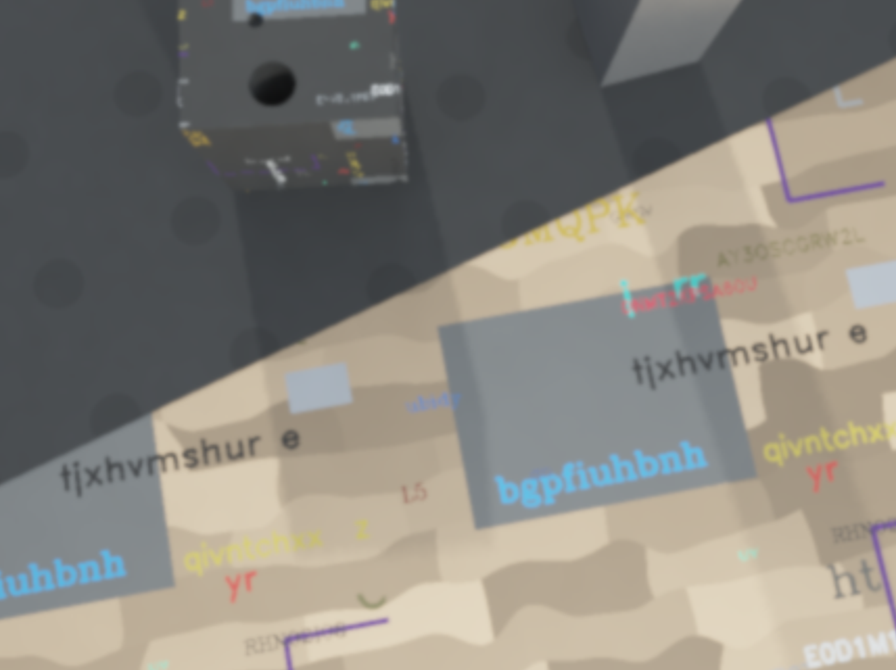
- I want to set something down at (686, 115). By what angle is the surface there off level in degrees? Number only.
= 0
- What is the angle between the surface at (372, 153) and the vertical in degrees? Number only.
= 0
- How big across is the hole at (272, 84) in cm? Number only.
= 1.3
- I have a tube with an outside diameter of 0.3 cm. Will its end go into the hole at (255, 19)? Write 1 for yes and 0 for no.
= 1
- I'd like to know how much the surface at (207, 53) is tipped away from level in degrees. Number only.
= 0
